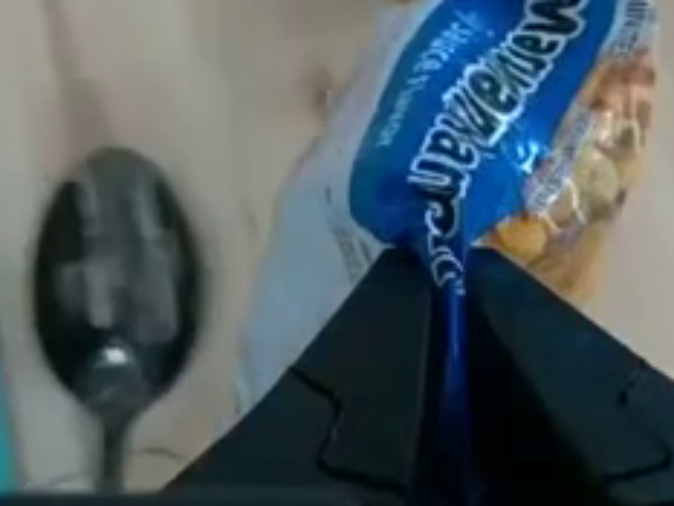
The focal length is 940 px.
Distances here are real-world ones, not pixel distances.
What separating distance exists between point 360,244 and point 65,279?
0.486 feet

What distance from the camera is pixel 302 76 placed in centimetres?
26.9

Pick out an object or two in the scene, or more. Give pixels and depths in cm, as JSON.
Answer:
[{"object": "blue-and-white noodle packet", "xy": [504, 62], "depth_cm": 11.0}]

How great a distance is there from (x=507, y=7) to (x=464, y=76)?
0.012 m

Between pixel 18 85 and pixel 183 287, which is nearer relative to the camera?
pixel 183 287

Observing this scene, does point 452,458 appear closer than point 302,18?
Yes

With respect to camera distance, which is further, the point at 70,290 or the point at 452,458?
the point at 70,290

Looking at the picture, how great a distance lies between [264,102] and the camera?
26.8cm

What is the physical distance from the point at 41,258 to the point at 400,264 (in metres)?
0.164

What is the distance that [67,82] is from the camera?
0.267 m

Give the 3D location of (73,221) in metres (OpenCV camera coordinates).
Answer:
(-0.065, -0.008, 0.238)

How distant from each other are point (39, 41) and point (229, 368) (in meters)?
0.108

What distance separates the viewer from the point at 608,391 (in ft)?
0.235

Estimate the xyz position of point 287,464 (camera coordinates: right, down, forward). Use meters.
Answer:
(-0.003, 0.013, 0.063)

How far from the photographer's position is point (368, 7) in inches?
10.71

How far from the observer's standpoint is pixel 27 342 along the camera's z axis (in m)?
0.256

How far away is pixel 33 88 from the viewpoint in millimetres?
266

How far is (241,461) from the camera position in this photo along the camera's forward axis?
2.52 inches
